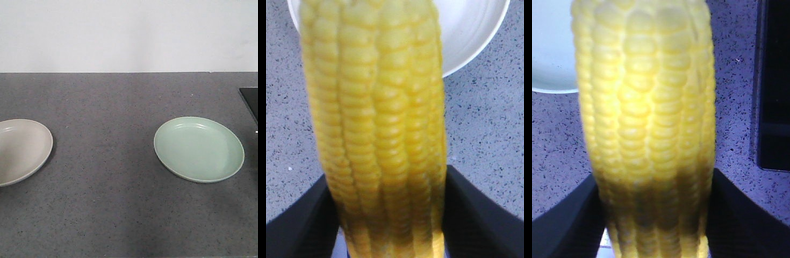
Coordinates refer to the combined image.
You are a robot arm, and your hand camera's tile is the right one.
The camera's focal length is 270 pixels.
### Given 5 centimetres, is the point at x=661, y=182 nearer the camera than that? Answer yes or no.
no

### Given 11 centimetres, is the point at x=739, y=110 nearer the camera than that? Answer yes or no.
no

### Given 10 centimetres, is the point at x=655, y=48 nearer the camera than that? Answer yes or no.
yes

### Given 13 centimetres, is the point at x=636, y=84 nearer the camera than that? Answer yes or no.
yes

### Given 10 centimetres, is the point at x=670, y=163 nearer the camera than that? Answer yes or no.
yes

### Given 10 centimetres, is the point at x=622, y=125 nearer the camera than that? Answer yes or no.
yes

